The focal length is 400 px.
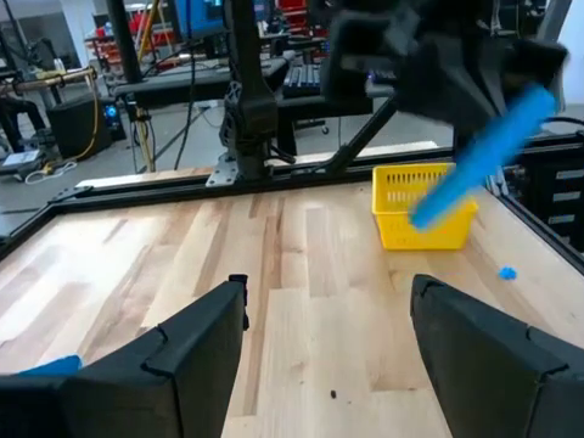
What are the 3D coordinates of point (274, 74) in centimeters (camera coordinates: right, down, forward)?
(-5.0, -40.8, 111.8)

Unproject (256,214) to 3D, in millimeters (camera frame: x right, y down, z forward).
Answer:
(-55, -6, 605)

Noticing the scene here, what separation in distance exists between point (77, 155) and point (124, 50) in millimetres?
3748

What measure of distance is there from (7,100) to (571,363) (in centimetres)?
520.1

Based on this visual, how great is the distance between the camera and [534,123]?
0.653 feet

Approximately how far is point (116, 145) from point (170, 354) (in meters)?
5.266

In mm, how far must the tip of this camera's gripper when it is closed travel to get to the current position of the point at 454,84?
205

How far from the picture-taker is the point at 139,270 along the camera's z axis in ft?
1.651

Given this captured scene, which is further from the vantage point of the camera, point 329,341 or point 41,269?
point 41,269

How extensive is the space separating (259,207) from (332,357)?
1.095 ft

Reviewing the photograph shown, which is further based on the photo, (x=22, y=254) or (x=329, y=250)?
(x=22, y=254)

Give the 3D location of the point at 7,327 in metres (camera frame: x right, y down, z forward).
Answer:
(-0.310, 0.119, 0.426)

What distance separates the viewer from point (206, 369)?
0.073 meters

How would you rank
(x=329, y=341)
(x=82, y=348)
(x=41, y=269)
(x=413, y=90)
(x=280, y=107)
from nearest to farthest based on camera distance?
(x=413, y=90) < (x=329, y=341) < (x=82, y=348) < (x=41, y=269) < (x=280, y=107)

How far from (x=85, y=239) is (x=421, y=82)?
539 mm

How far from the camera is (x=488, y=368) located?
70mm

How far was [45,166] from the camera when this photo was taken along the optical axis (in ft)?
13.461

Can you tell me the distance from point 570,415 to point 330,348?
305 mm

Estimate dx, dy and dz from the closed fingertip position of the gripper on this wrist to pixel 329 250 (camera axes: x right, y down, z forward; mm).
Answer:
(35, 18, 380)

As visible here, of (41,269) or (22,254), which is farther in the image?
(22,254)

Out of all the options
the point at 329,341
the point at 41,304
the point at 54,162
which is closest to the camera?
the point at 329,341

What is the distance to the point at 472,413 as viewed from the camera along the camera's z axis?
0.249 ft

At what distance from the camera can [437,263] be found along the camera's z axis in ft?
1.435

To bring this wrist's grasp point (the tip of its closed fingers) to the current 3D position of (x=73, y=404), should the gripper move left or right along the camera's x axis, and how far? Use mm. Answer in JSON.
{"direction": "left", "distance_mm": 31}

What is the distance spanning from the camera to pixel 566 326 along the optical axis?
1.085 feet

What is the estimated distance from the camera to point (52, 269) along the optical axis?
0.531 metres

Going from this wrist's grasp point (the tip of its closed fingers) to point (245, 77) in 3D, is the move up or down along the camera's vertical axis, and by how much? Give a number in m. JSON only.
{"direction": "up", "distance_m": 0.233}
